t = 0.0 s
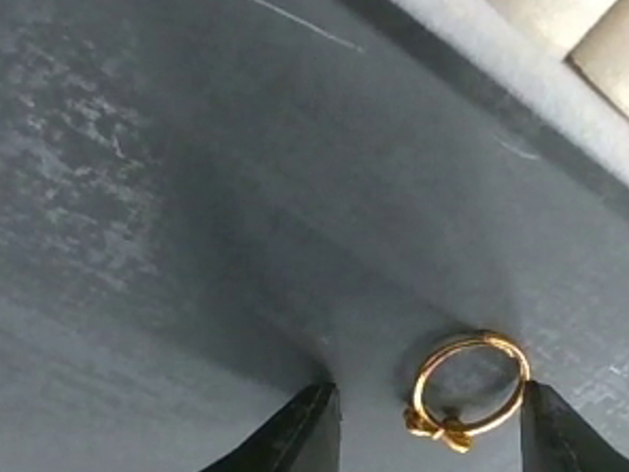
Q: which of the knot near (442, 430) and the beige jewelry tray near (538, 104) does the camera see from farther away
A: the knot
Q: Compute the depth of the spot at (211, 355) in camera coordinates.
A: ~14.3 cm
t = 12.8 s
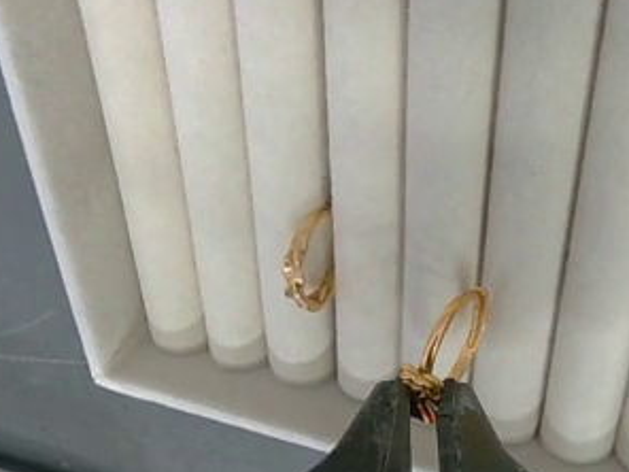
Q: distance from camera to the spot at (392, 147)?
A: ~14.2 cm
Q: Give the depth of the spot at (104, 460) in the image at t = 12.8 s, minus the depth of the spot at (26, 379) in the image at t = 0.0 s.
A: 12.3 cm
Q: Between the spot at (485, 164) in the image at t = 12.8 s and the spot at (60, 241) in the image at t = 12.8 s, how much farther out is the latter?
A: ~3.4 cm
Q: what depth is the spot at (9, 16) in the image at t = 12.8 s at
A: ~14.6 cm
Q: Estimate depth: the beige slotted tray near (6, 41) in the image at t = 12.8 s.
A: ~14.7 cm
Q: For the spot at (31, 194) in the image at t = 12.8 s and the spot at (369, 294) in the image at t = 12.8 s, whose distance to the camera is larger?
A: the spot at (31, 194) in the image at t = 12.8 s
